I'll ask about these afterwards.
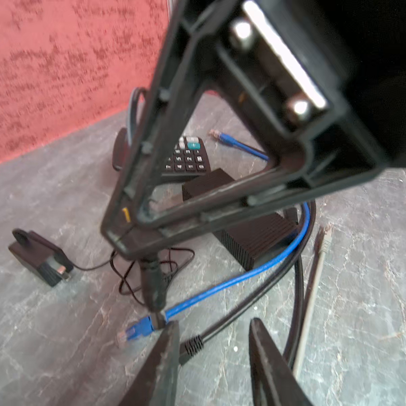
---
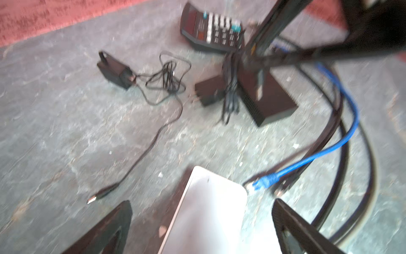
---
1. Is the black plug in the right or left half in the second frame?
left
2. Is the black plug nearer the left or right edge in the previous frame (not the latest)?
left
